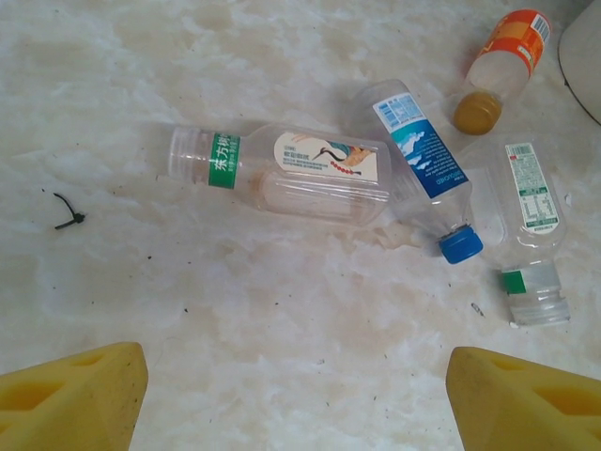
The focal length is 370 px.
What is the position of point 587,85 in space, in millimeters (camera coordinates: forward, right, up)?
(437, 351, 172)

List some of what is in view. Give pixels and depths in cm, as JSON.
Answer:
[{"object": "blue-capped bottle", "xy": [423, 160], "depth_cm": 28.8}, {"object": "capless bird-labelled bottle", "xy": [310, 174], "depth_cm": 25.8}]

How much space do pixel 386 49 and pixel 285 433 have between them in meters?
0.387

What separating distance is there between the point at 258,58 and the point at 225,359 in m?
0.277

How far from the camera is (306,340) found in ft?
0.899

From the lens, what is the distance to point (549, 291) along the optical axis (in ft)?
0.959

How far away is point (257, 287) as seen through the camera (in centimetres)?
28.0

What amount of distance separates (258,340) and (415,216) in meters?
0.160

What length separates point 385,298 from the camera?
30.1cm

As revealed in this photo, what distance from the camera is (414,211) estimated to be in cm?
29.9

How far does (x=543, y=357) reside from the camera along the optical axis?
1.030 ft

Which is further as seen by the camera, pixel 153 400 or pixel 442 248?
pixel 442 248

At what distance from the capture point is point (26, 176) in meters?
0.270

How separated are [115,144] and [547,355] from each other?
404 mm

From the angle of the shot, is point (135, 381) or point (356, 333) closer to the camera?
point (135, 381)

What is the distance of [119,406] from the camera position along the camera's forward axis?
0.081 metres

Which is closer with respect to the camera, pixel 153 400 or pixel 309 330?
pixel 153 400

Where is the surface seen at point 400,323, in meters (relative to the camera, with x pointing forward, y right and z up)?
(0.296, 0.085, -0.076)
